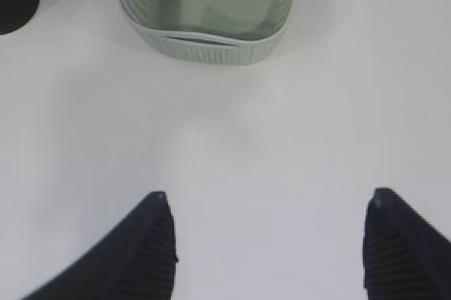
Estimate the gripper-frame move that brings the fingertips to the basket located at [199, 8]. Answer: left by 0.063 metres / down by 0.055 metres / forward by 0.414 metres
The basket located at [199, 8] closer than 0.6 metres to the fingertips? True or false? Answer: true
